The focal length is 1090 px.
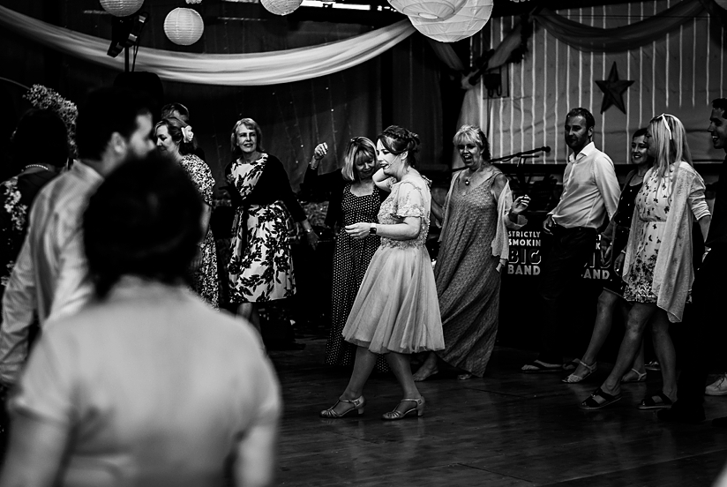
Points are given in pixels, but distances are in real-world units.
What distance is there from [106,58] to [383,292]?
202 inches

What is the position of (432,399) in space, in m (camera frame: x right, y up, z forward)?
(0.40, -0.90, 6.26)

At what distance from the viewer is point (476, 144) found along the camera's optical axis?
6977 millimetres

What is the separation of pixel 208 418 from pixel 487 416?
424 cm

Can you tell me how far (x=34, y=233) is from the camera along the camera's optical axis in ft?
8.93

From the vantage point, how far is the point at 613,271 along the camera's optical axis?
20.4ft

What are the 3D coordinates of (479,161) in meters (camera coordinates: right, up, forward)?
(0.75, 0.53, 7.06)

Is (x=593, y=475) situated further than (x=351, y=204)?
No

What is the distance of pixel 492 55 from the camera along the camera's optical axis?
37.3ft

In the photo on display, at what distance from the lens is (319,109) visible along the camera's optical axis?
38.3 ft

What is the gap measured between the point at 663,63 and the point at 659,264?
4.88m

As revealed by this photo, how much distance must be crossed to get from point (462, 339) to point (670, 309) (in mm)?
1732

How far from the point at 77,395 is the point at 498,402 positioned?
4.74 meters

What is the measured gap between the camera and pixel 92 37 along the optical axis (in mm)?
9646

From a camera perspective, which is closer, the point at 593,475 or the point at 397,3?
the point at 593,475

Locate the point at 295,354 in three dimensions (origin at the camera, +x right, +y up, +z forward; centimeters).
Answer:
(-49, -80, 791)

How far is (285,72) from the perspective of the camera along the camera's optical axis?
34.9 ft

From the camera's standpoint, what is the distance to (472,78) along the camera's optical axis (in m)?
11.7

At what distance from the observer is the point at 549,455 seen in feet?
15.8

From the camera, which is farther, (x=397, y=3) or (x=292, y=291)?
(x=292, y=291)

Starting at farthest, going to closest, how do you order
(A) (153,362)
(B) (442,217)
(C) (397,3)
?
(B) (442,217) → (C) (397,3) → (A) (153,362)

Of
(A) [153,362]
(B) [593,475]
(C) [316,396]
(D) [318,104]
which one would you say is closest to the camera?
(A) [153,362]

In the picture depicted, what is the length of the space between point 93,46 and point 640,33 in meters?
4.95
